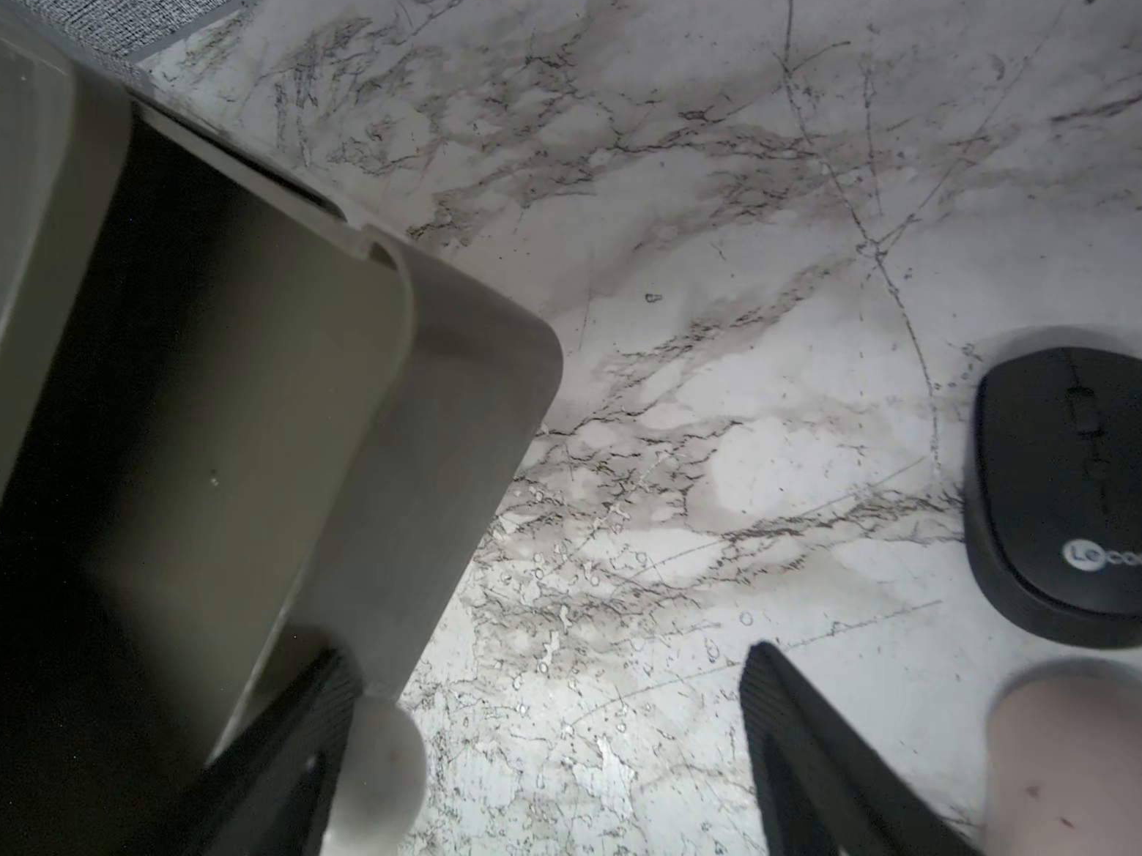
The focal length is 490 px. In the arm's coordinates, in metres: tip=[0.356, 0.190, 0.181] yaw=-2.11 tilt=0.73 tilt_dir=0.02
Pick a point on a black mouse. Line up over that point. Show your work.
Black mouse: pixel (1088, 493)
Spot straight below the gripper: (684, 559)
Gap right in the picture ≈ 0.138 m
Gap up in the picture ≈ 0.032 m
Picture right, in the arm's axes = (cos(yaw), sin(yaw)) = (cos(-2.11), sin(-2.11)) = (-0.513, -0.858)
Picture up, in the arm's axes = (-sin(yaw), cos(yaw)) = (0.858, -0.513)
Move = gap right * picture right + gap up * picture up = 0.138 * (-0.513, -0.858) + 0.032 * (0.858, -0.513) = (-0.043, -0.135) m
Target = tip + move = (0.356, 0.190) + (-0.043, -0.135) = (0.313, 0.055) m
Distance to move = sqrt((-0.043)^2 + (-0.135)^2) = 0.142 m
Already lined up (within 0.02 m)? 0.142 >= 0.02, so no
